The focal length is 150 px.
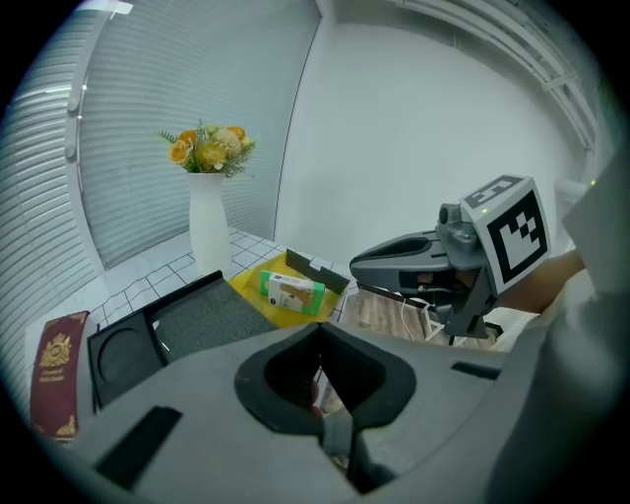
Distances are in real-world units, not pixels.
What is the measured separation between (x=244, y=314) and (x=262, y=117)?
96.3cm

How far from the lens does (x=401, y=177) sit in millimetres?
846

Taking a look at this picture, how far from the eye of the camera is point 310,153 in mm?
936

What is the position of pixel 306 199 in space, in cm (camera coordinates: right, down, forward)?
(-7.2, -39.5, 108.3)

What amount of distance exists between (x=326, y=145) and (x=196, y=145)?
923mm

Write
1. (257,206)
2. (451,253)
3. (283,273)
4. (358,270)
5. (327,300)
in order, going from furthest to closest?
(257,206) > (283,273) > (327,300) > (358,270) > (451,253)

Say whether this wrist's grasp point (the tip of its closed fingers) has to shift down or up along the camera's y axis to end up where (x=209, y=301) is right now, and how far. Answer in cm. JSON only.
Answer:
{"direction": "down", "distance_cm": 2.7}

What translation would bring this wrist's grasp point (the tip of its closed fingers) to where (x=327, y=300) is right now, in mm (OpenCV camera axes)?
(18, 63, 232)

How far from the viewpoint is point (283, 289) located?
0.26m

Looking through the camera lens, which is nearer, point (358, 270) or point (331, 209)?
point (358, 270)

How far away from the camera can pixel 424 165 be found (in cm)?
76.5

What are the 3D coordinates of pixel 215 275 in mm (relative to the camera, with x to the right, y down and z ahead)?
(-182, 42, 236)

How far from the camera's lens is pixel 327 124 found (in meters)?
0.82

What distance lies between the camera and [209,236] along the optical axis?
28.2 cm

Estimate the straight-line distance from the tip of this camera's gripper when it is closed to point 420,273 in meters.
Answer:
0.09

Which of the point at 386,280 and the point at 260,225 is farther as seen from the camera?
the point at 260,225

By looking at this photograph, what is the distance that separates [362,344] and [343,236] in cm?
107.9

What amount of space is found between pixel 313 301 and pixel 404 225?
3.199 feet

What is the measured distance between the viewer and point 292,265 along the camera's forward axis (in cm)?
41.3

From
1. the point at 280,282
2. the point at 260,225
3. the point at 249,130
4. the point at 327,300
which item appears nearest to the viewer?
the point at 280,282

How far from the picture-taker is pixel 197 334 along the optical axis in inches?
5.97

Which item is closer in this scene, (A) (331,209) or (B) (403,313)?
(A) (331,209)

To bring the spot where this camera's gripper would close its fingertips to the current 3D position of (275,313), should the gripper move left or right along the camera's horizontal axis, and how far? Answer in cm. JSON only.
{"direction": "left", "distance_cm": 8.9}

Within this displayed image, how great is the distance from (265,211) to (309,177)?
0.40 metres

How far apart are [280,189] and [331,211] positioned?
44.1cm

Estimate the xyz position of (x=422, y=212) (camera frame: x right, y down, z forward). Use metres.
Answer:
(0.739, -0.274, 0.884)

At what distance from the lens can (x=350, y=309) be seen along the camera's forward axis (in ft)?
4.25
